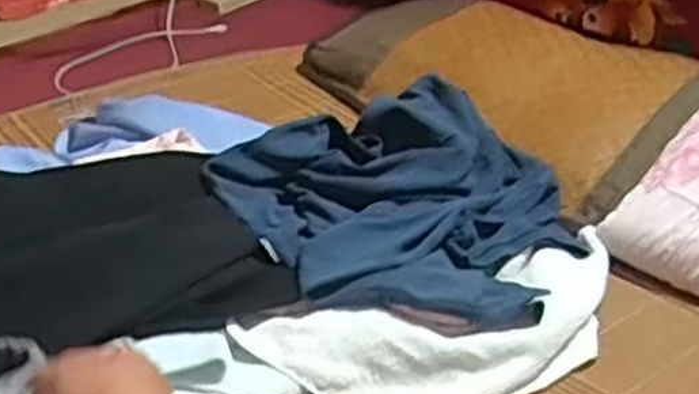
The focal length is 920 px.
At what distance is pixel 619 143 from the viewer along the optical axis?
98.4 cm

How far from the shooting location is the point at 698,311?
2.627ft

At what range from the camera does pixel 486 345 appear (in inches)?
28.67

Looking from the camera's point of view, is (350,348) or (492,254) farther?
(492,254)

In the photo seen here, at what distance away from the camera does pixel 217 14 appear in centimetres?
162.5

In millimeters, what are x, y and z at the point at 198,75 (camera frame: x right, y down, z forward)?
(-211, -172, 1338)

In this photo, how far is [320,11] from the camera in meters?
1.548

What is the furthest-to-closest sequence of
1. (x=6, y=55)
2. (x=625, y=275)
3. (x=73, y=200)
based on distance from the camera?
1. (x=6, y=55)
2. (x=625, y=275)
3. (x=73, y=200)

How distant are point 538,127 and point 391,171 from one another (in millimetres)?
240

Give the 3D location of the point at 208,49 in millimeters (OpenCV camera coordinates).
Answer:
(-216, -228, 1457)

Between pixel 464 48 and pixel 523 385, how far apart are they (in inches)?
23.40

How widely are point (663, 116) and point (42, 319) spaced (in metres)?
0.688

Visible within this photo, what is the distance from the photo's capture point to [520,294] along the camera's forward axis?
0.790 metres

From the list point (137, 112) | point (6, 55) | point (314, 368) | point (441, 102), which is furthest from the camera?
point (6, 55)

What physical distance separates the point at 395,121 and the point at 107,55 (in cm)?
52.8

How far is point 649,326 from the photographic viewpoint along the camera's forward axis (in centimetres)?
76.6

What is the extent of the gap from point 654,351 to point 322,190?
34.2 centimetres

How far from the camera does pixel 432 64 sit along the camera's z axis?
120.0 centimetres

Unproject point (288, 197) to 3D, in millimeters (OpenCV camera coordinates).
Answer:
(-57, 1, 893)

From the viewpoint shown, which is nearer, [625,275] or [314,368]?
[314,368]

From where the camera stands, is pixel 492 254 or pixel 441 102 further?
pixel 441 102

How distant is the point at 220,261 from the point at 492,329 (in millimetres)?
227

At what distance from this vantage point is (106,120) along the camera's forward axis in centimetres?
97.9
